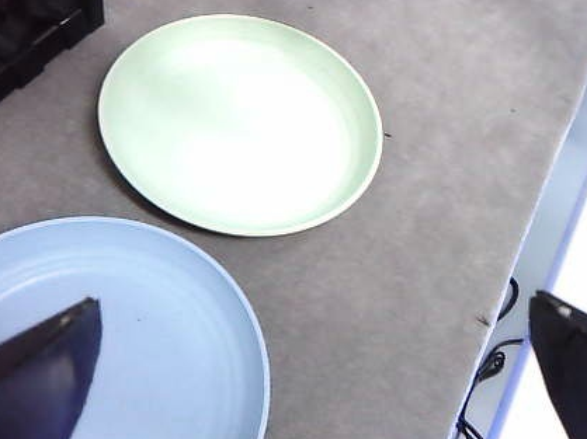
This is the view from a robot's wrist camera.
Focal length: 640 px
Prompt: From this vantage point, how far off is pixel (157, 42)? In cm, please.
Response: 47.9 cm

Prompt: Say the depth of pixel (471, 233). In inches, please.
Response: 18.2 in

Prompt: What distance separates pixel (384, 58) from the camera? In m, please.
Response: 0.541 m

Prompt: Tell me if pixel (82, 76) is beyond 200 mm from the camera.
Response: Yep

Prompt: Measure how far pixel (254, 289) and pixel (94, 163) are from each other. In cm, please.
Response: 14.1 cm

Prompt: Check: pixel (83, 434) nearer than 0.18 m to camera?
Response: Nope

